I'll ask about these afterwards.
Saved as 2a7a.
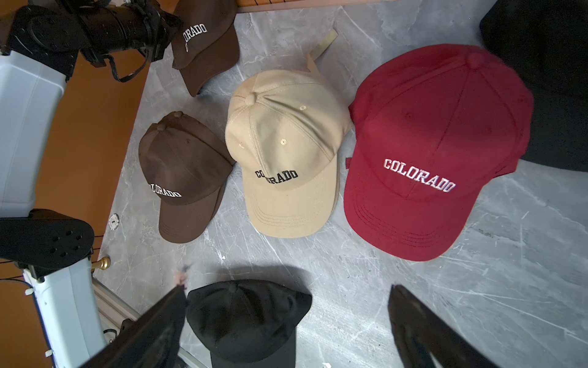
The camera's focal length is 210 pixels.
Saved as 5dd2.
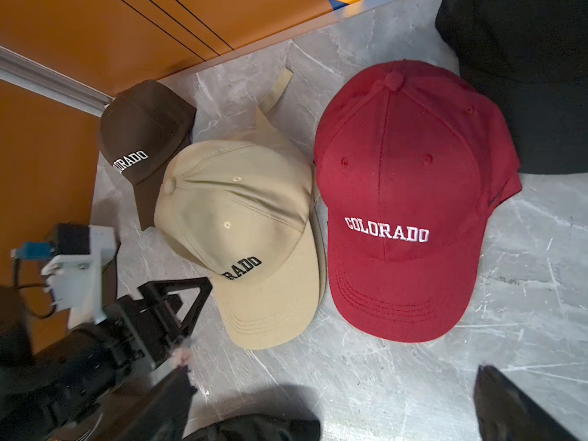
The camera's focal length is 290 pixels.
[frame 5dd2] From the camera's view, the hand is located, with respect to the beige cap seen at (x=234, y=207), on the right.
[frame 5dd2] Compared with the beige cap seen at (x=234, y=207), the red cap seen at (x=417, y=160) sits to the right in the photo.
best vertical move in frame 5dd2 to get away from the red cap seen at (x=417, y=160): down
